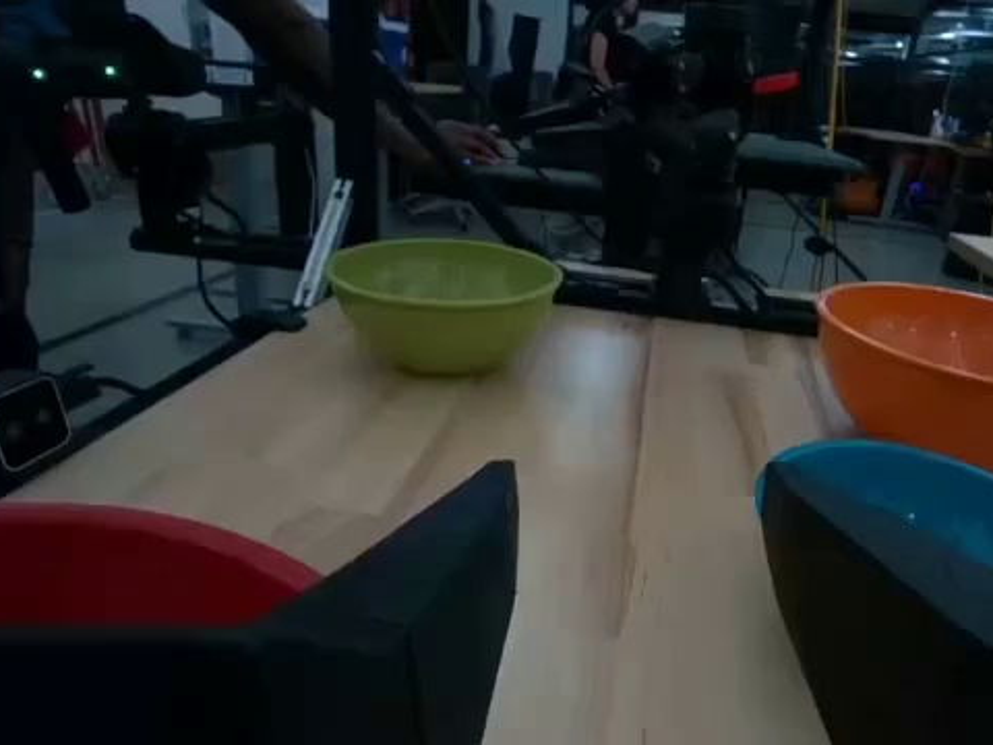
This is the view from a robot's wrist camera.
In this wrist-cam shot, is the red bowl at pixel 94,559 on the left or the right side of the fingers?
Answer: left
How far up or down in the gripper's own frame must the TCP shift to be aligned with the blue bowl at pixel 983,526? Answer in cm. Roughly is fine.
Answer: down 13 centimeters
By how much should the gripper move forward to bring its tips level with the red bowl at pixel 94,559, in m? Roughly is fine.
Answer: roughly 0.07 meters
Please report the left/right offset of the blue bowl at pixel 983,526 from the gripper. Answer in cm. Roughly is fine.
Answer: right 19 centimeters
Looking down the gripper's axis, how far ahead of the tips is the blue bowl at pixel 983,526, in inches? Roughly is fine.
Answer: roughly 7 inches
